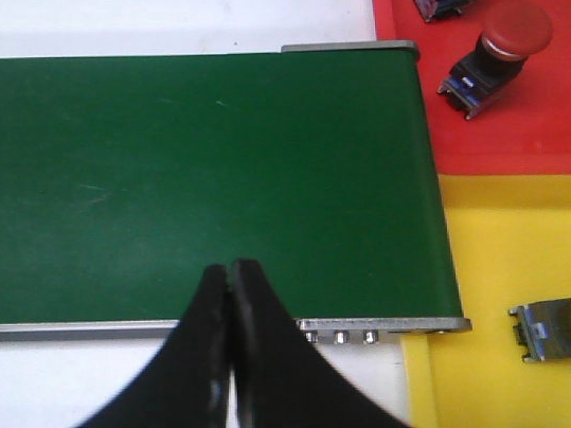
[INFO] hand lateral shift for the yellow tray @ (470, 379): Right: 13.0 centimeters
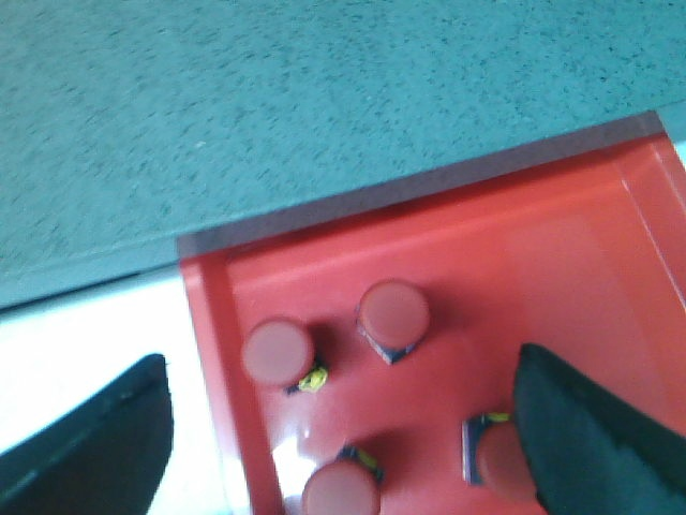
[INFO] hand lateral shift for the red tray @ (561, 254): Right: 14.3 centimeters
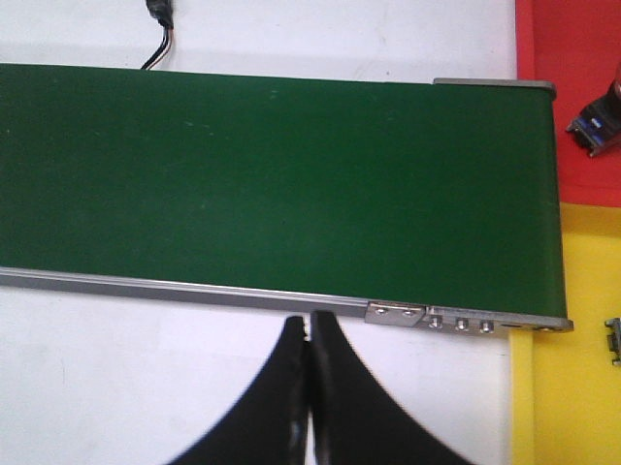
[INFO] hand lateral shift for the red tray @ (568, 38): Right: 21.7 centimeters
